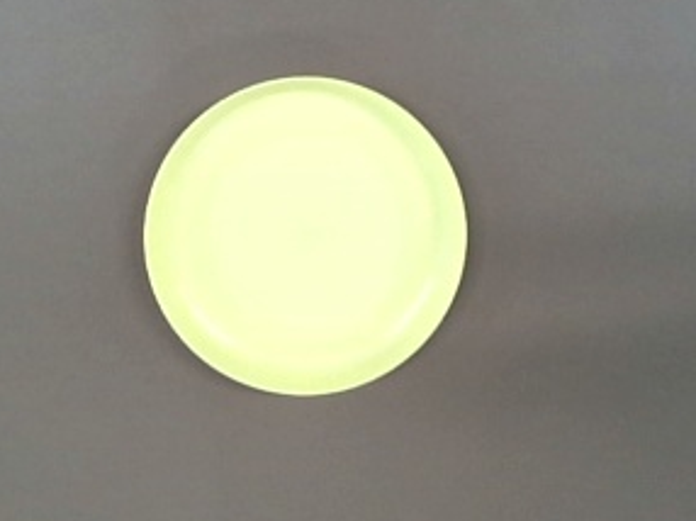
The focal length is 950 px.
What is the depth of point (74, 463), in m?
0.57
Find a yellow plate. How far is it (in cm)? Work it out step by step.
Location: (305, 205)
Opposite edges: (144, 236), (466, 236)
Span in the image = 466 - 144 = 322 px
Physical span ≈ 18.5 cm
Distance from the camera = focal length · physical span / span in the image = 950 · 18.5 / 322 = 54.6 cm
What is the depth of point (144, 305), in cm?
55.8
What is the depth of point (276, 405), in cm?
56.8
